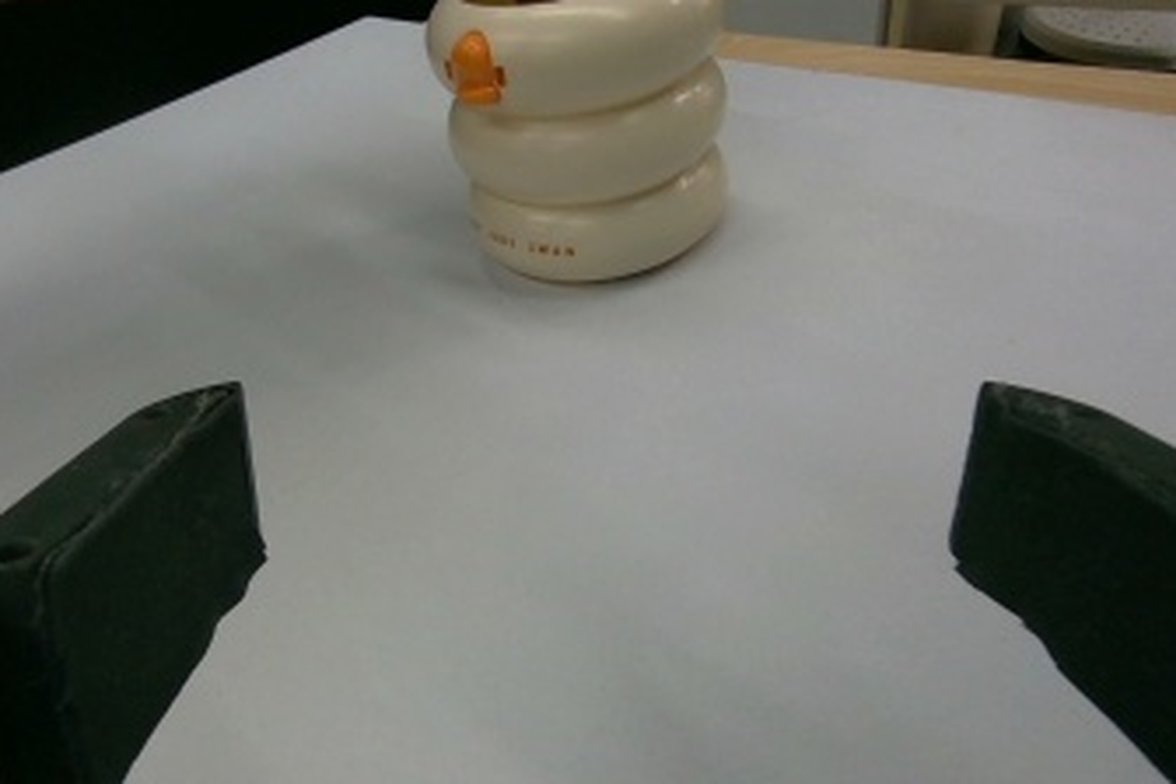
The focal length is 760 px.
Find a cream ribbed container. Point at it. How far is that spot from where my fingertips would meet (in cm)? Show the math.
Where the fingertips would meet: at (594, 407), depth ≈ 11.2 cm
Cream ribbed container: at (582, 82), depth ≈ 23.2 cm
Ahead = object depth - fingertip depth = 23.2 - 11.2 = 12.0 cm
Right of the fingertips ≈ 0.6 cm
Down from the fingertips ≈ -9.2 cm
Total distance = sqrt(ahead^2 + right^2 + down^2) = sqrt(12.0^2 + 0.6^2 + (-9.2)^2) = 15.1 cm
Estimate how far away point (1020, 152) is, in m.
0.309
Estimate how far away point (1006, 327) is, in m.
0.232
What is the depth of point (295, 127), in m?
0.468
